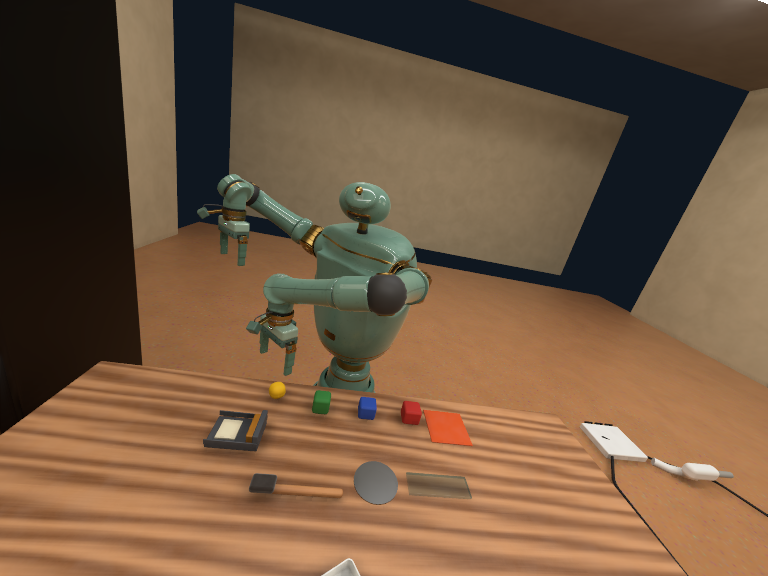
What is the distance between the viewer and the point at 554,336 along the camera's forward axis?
399.6cm

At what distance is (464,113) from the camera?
21.641 feet

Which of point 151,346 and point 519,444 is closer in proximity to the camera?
point 519,444

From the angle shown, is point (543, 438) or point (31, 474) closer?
point (31, 474)

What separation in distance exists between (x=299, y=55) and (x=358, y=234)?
682.4cm

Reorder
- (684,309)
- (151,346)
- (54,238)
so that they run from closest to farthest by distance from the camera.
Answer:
(54,238) → (151,346) → (684,309)

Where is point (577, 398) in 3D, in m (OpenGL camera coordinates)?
(1.732, -0.989, -2.727)

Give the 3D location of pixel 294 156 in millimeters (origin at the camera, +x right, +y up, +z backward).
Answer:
(-1950, 2864, -6637)

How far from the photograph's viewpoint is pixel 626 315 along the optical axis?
18.837ft

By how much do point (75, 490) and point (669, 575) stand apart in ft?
4.18

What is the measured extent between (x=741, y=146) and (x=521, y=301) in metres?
3.89

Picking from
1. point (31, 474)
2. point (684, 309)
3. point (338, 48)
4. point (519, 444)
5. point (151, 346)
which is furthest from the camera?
point (338, 48)

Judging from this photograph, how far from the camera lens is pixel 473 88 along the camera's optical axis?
6439 mm

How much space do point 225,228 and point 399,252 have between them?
0.55 meters

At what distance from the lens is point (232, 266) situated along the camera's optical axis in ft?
12.87

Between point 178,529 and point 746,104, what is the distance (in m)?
7.81

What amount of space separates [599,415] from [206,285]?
393.6 cm

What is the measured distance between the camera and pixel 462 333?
3492 millimetres

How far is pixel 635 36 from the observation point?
12.819 ft

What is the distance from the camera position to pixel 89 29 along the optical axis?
0.76 m

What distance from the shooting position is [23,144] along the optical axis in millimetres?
656

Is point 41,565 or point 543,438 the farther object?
point 543,438

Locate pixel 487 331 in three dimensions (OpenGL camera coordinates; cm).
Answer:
(125.4, -52.7, -369.3)
